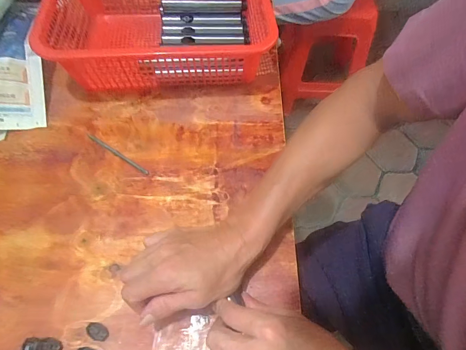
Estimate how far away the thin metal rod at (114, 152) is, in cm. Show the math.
Endpoints: (88, 134), (149, 174)
Real span ≈ 10.2 cm
Apparent span = sqrt((149 - 88)^2 + (174 - 134)^2) = 73 px
Focal length ≈ 300 px
Depth = focal length * real span / apparent span = 300 * 10.2 / 73 = 41.9 cm
